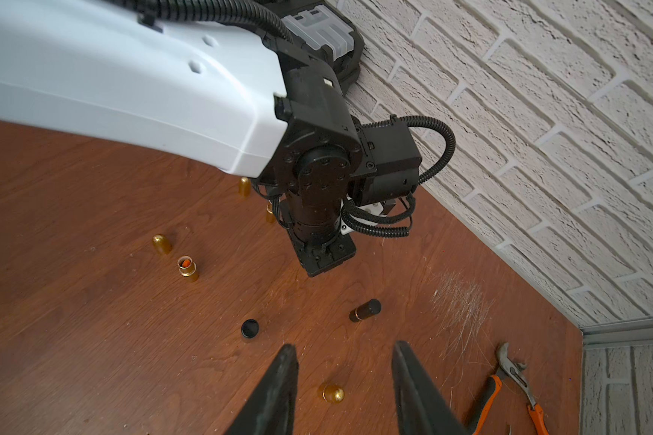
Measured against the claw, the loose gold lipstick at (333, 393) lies left.
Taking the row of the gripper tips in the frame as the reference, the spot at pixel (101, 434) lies below it.
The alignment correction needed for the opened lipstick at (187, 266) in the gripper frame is 21.1 cm left and 11.6 cm down.
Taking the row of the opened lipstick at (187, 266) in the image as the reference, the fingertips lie below it.
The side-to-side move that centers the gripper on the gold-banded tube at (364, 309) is 2.1 cm right.
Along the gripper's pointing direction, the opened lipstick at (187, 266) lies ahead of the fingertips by 20.3 cm.
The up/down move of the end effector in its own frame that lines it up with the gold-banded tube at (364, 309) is 19.4 cm down.
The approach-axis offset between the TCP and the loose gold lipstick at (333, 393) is 12.8 cm.
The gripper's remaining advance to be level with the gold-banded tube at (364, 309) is 21.1 cm.
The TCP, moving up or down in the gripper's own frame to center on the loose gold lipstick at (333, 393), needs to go 24.1 cm down.
